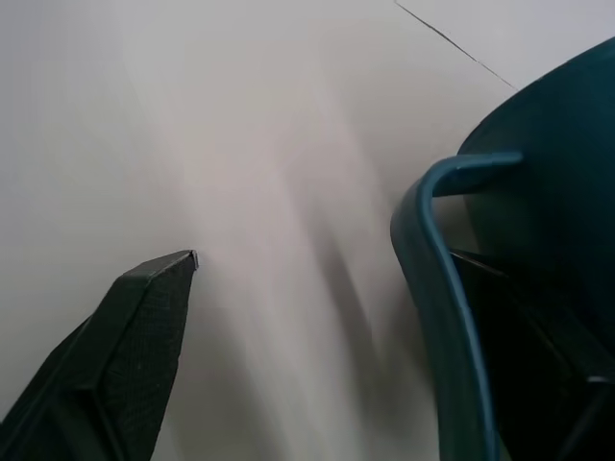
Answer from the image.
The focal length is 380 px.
Straight-line distance, the surface at (203, 265) to the loop handle seen at (437, 279): 0.06 m.
Of the surface at (239, 384) and the loop handle seen at (437, 279), the lower depth value goes to the loop handle seen at (437, 279).
The camera sees the surface at (313, 351) at a depth of 0.10 m.
The picture puts the surface at (241, 331) at a depth of 0.10 m.
The surface at (203, 265) appears at a camera distance of 0.10 m.
